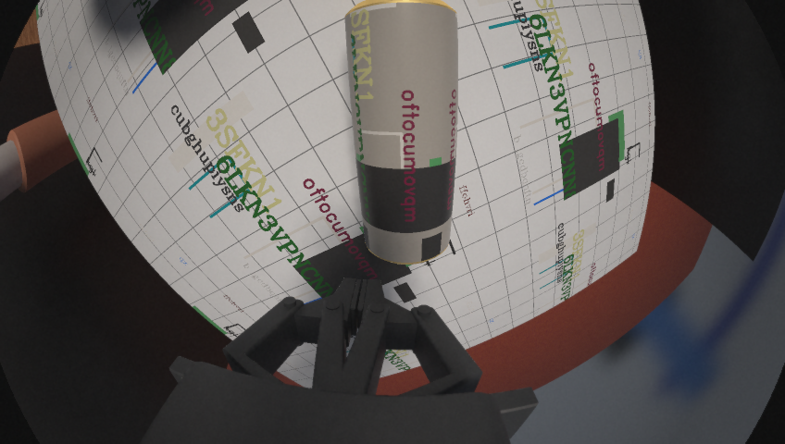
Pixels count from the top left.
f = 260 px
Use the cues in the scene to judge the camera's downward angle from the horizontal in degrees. 58
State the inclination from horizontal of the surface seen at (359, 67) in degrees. 53
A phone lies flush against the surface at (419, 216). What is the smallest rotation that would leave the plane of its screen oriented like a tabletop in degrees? 4
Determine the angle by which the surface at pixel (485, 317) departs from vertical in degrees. 90
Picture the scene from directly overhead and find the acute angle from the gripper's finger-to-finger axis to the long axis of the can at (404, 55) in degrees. 85
